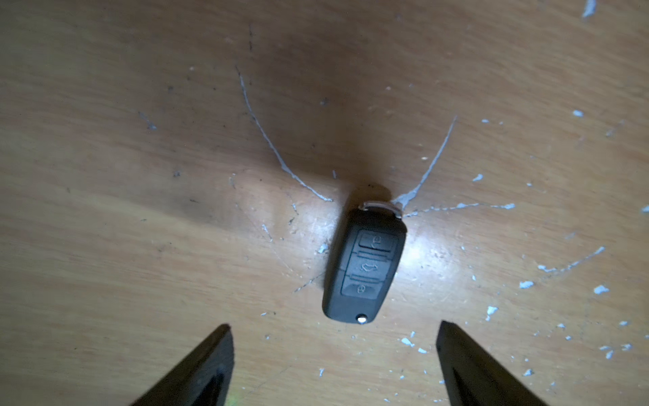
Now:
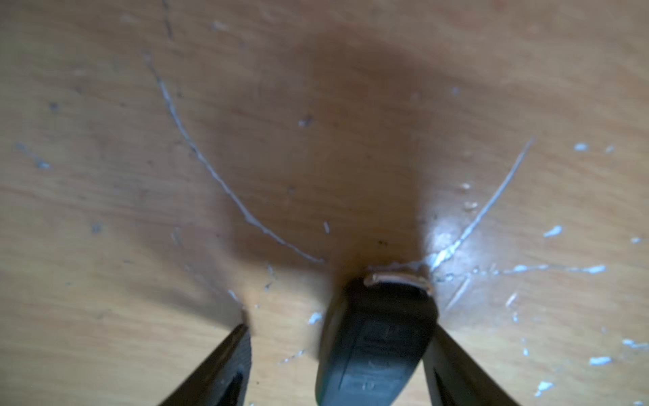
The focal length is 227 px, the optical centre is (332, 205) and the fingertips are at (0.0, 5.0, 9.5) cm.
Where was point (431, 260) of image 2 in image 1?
[403, 199]
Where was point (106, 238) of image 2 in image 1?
[182, 182]
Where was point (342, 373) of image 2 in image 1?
[344, 276]
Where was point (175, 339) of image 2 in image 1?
[217, 270]
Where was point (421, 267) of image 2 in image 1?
[396, 204]
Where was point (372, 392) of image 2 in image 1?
[364, 294]
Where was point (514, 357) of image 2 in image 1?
[466, 282]
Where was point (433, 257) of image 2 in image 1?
[404, 197]
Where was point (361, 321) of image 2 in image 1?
[357, 231]
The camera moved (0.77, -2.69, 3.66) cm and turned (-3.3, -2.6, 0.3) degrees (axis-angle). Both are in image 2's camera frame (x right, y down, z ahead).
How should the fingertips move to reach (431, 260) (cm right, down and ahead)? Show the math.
In image 1: (403, 199)
Lens distortion: small
With the camera's turn undone = (403, 199) rotated by (3.3, 2.6, -0.3) degrees = (415, 185)
Parallax in y = 185 - 260 = -75 px
Pixels from centre = 185 - 205 = -20 px
Depth = (focal length · move down - pixels from centre · move ahead) / parallax = (227 · (-2.69) - (-20) · 3.66) / (-75) = (-610.63 - (-73.2)) / (-75) = -537.43 / (-75) = 7.2 cm
Right of the camera = (x - centre x) · depth / focal length = (431 - 332) · 7.2 / 227 = 3.1 cm
Down from the camera = (y - centre y) · depth / focal length = (260 - 205) · 7.2 / 227 = 1.7 cm
Offset = (right, down, depth) - fingertips = (3.1, 1.7, 7.2) - (0.0, 5.0, 9.5) = (3.1, -3.3, -2.3) cm
Between the fingers? no
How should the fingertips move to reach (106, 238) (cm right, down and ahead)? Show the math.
In image 1: (182, 182)
Lens distortion: small
With the camera's turn undone = (182, 182) rotated by (3.3, 2.6, -0.3) degrees = (195, 170)
Parallax in x = 195 - 106 = 89 px
Pixels from centre = 195 - 332 = -137 px
Depth = (focal length · move right - pixels from centre · move ahead) / parallax = (227 · 0.77 - (-137) · 3.66) / 89 = (174.79 - (-501.42)) / 89 = 676.21 / 89 = 7.6 cm
Right of the camera = (x - centre x) · depth / focal length = (106 - 332) · 7.6 / 227 = -7.6 cm
Down from the camera = (y - centre y) · depth / focal length = (238 - 205) · 7.6 / 227 = 1.1 cm
Offset = (right, down, depth) - fingertips = (-7.6, 1.1, 7.6) - (0.0, 5.0, 9.5) = (-7.6, -3.9, -1.9) cm
Between the fingers? no
